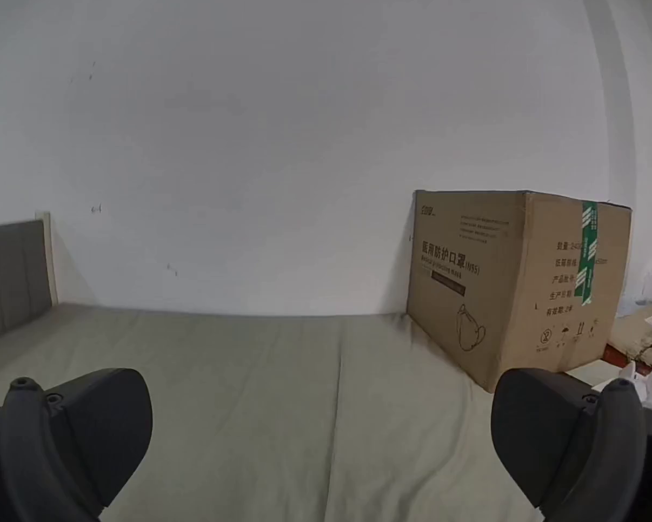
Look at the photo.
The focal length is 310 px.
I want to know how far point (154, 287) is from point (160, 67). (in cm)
Approx. 84.9 cm

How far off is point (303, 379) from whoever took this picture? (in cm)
Approx. 73.2 cm

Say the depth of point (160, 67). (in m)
Approx. 0.895 m

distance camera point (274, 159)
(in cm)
Approx. 104.3 cm

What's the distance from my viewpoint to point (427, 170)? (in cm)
Approx. 113.4 cm

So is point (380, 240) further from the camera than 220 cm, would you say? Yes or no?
No

